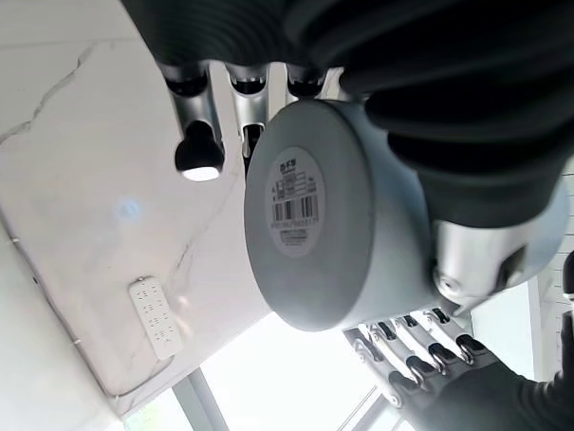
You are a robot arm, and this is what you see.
Need the farther of point (108,157) and point (333,65) from the camera.
point (108,157)
please estimate depth for point (470,359)
Use inches. No need to be exact. Just the number.
7
Guess how far point (132,305) is from the lens. Use inches. No need to be exact. Just the number.
27
Point (178,12) — depth (inches)? No need to be exact. Just the number.
3
Less than 3.3 inches from the camera: is that where point (438,187) is? Return a boolean.
True
